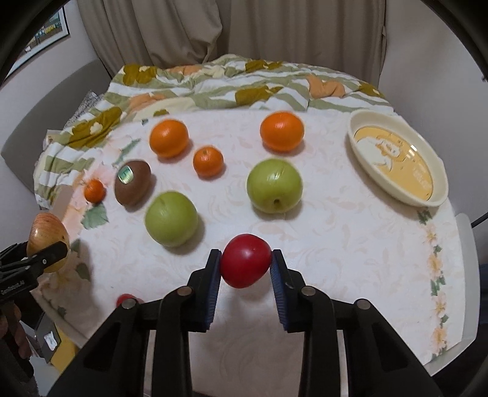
If a function returns true when its first argument is nearer the camera, does `check(the small red tomato near (246, 256), the kiwi)` return true?
Answer:
Yes
A cursor meant for the small red tomato near (246, 256) was placed on the kiwi by mistake. Which direction, as seen in this photo, corrects it: left or right?
Answer:
Right
If the two vertical halves of the frame changed places, would the kiwi be found to the left of the centre line?
Answer:
No
When rendering a z-buffer whose values increase with distance from the camera, which has the larger value, the small red tomato near (246, 256) or the kiwi?
Answer:
The kiwi
Which side edge, right or left, could the cream plate near (392, 152) reach with the shorter sideways trip?
Answer:
Right
